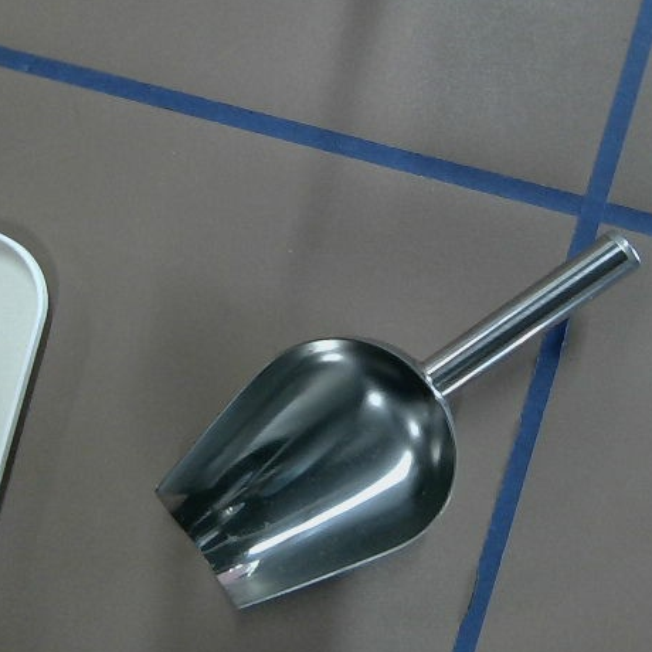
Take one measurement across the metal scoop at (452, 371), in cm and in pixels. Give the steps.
Physical size ≈ 22.8 cm
Endpoints: (201, 549), (630, 247)
Size in pixels = √((630 − 201)² + (549 − 247)²) = 525 px
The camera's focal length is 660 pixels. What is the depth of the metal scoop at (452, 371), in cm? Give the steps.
Depth = focal length × physical size / size in pixels = 660 × 22.8 / 525 = 28.7 cm
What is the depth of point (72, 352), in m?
0.327
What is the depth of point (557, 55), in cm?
30.6
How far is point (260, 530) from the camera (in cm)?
29.8
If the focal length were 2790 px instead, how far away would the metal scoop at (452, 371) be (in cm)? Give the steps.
Depth = focal length × physical size / size in pixels = 2790 × 22.8 / 525 = 121.2 cm
